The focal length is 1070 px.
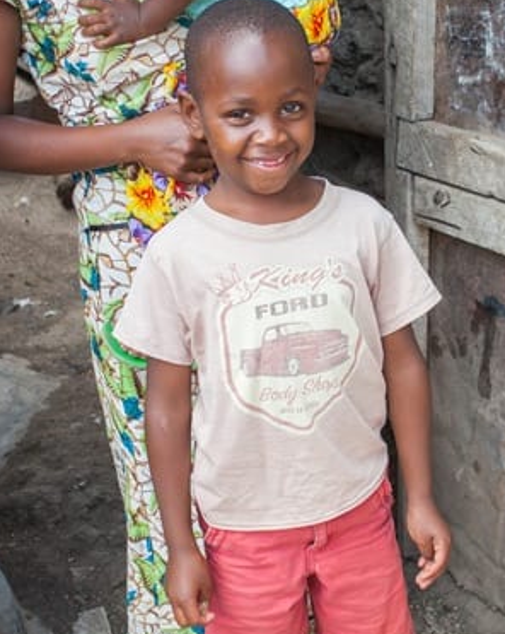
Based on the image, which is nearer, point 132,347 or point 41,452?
point 132,347

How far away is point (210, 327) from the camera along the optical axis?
5.70 ft

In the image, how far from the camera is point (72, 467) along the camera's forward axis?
352 centimetres

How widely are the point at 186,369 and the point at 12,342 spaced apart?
9.57 feet

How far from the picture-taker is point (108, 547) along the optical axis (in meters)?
3.07

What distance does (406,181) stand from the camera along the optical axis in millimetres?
2466

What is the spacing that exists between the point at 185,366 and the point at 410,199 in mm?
898

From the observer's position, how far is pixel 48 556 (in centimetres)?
303

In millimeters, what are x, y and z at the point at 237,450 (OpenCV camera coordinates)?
(-24, 219, 1786)

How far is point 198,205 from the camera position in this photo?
1760mm

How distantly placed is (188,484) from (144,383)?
327 millimetres

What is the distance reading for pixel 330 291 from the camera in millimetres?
1725

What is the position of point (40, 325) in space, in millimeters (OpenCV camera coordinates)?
(-935, 35, 4716)

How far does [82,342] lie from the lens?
4488 millimetres

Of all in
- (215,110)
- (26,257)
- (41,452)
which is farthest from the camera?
(26,257)

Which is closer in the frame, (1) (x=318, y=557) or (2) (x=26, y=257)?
(1) (x=318, y=557)

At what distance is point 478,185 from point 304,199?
67 centimetres

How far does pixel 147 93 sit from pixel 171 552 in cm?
83

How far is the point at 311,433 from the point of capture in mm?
1784

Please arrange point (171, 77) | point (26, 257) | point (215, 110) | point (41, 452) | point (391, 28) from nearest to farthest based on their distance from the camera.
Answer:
point (215, 110) → point (171, 77) → point (391, 28) → point (41, 452) → point (26, 257)

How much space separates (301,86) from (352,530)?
79 cm

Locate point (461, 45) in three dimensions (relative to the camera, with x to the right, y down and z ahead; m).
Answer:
(0.45, -0.58, 2.26)

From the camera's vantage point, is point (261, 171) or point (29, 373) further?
point (29, 373)
